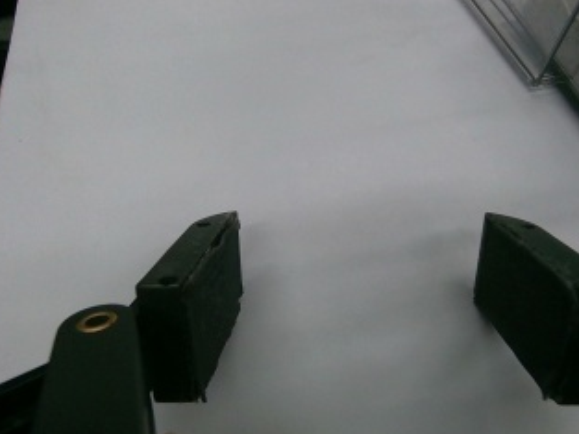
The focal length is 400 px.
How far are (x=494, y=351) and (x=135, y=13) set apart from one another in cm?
19.2

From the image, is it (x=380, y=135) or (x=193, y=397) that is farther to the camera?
(x=380, y=135)

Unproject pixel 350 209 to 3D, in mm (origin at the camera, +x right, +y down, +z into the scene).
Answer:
(19, -2, 122)

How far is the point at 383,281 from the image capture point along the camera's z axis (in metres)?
0.109

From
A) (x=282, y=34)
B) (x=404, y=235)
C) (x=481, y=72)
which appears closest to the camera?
(x=404, y=235)

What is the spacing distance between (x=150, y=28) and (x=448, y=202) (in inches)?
5.64

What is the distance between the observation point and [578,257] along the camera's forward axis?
0.067 m

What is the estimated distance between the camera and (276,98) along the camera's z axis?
148 mm

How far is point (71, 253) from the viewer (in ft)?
0.406

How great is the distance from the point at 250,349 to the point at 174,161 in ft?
0.225

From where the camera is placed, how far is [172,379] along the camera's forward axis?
6.8 cm

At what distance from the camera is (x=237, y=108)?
14.7 cm

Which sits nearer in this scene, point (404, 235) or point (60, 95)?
point (404, 235)

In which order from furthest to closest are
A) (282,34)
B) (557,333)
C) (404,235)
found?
(282,34) → (404,235) → (557,333)

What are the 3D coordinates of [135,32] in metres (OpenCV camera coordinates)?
(-0.065, -0.079, 0.176)

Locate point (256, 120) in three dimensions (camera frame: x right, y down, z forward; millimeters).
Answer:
(-11, -34, 144)

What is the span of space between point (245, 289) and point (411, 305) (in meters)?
0.046

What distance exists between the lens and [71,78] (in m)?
0.164

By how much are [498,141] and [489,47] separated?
0.160 feet

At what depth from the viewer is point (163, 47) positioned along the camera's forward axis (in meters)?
0.169

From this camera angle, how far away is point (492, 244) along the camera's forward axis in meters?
0.084

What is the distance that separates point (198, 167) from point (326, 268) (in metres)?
0.056

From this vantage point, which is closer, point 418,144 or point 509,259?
point 509,259
